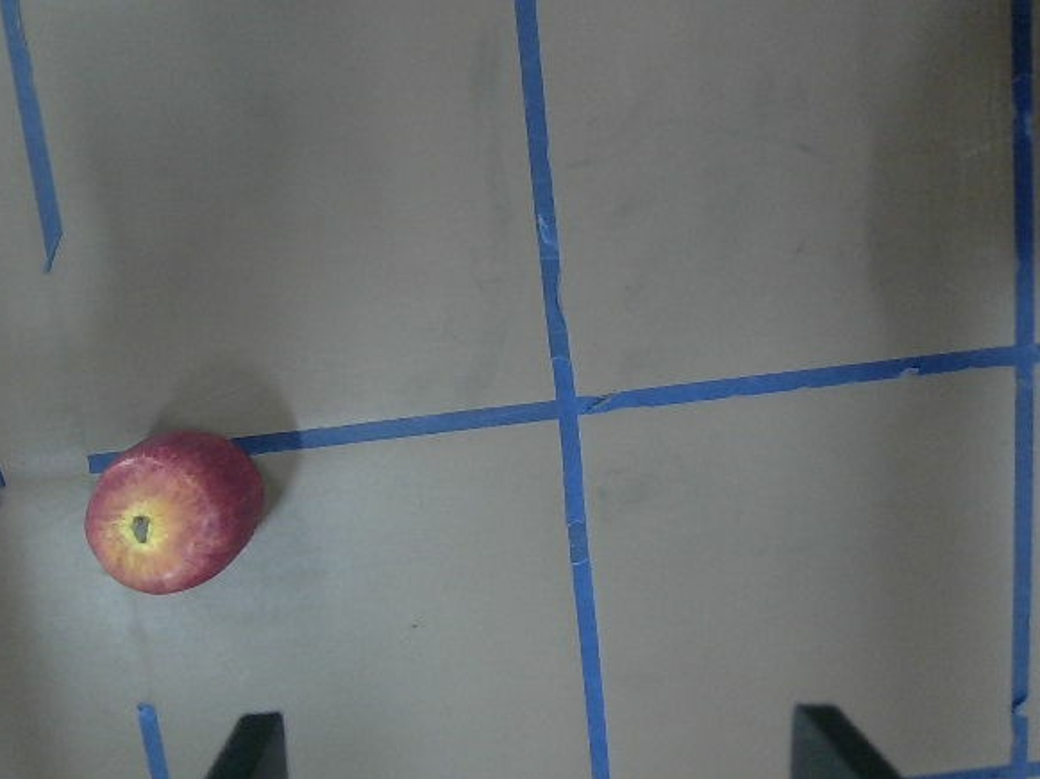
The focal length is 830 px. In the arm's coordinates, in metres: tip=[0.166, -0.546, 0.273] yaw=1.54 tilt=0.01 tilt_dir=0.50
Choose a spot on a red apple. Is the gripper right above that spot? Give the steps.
Red apple: pixel (176, 504)
Going straight down, the gripper lands at: (492, 475)
Error right in the image ≈ -0.143 m
Error up in the image ≈ 0.001 m
Image right, in the arm's axes = (cos(yaw), sin(yaw)) = (cos(1.54), sin(1.54)) = (0.031, 1.000)
Image up, in the arm's axes = (-sin(yaw), cos(yaw)) = (-1.000, 0.031)
Move = error right × image right + error up × image up = -0.143 × (0.031, 1.000) + 0.001 × (-1.000, 0.031) = (-0.005, -0.143) m
New position = tip + move = (0.166, -0.546) + (-0.005, -0.143) = (0.161, -0.689) m
Length of the move = √((-0.005)² + (-0.143)²) = 0.143 m
Lined up (within 0.02 m)? 0.143 ≥ 0.02, so no
